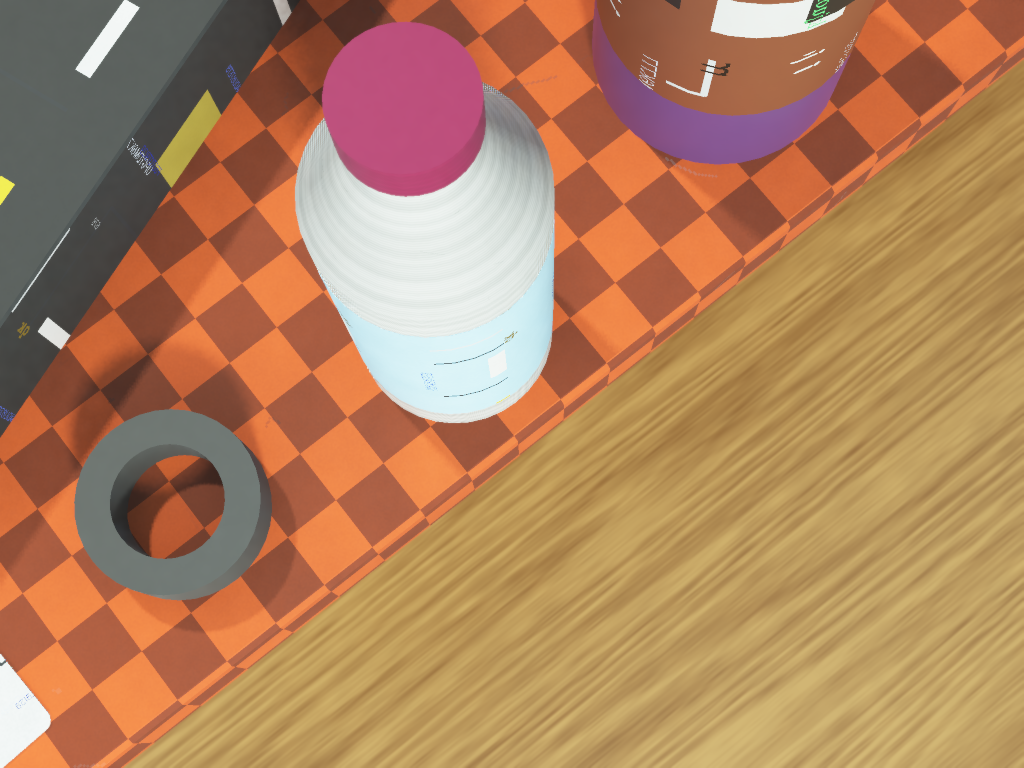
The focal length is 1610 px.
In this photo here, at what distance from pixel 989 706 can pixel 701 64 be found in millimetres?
859

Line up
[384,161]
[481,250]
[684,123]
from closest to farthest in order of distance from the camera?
[384,161]
[481,250]
[684,123]

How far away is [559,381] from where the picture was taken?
1.542 ft

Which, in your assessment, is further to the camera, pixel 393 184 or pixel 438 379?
pixel 438 379

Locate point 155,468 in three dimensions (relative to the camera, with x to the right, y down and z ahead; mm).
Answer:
(-103, 25, 467)

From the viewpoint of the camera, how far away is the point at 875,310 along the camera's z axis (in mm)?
1218

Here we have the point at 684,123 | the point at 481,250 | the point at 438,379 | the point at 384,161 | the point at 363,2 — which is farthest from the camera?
the point at 363,2

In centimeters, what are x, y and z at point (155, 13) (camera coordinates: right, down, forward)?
(-9.9, -10.3, 44.6)

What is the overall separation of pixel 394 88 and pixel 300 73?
0.661 feet

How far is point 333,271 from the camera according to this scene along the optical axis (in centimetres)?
34.5

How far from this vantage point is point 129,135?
439mm

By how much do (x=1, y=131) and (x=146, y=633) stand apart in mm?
146

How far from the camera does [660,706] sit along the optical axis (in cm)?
116.2

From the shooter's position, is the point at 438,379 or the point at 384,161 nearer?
the point at 384,161

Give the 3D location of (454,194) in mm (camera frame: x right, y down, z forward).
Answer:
(-11, -37, 317)

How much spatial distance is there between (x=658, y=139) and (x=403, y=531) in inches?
5.41

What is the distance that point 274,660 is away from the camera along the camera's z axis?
117.4cm

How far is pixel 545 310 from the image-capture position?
410mm

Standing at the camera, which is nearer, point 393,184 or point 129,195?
point 393,184

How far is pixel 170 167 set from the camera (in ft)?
1.557

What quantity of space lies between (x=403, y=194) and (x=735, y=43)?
0.127m

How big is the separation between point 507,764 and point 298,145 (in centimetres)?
75.5

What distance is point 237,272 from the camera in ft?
1.571
